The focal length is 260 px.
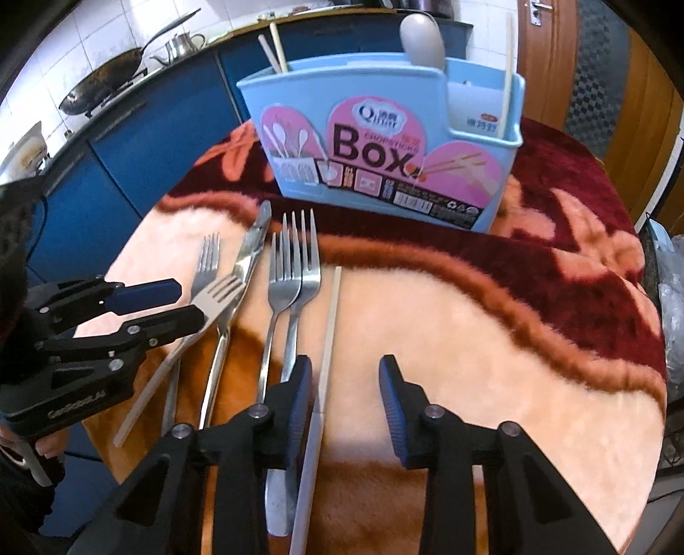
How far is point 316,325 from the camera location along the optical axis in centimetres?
14.8

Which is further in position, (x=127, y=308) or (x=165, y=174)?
(x=165, y=174)

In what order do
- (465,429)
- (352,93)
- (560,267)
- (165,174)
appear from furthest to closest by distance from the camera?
(165,174) → (560,267) → (352,93) → (465,429)

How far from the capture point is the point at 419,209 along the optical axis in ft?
0.563

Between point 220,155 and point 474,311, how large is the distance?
1.171 ft

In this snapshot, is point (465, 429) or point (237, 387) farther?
point (237, 387)

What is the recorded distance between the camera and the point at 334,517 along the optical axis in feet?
0.304

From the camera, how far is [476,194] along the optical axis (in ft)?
0.464

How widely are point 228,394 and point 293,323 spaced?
58 mm

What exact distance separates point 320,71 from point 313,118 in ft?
0.114

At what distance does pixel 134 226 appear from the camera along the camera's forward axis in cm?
54.1

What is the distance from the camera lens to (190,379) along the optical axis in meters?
0.142

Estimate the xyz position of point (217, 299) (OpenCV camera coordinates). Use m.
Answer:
(-0.081, 0.002, 0.156)

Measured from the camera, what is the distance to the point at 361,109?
120 mm

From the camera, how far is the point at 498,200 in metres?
0.142

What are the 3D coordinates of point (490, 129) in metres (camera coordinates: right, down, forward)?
(0.108, -0.122, 0.140)

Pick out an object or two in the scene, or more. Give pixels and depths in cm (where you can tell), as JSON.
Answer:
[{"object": "wok", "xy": [102, 92]}, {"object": "kettle", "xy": [184, 43]}, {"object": "pale chopstick", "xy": [329, 333], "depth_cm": 14.3}]

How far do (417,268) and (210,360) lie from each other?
141mm
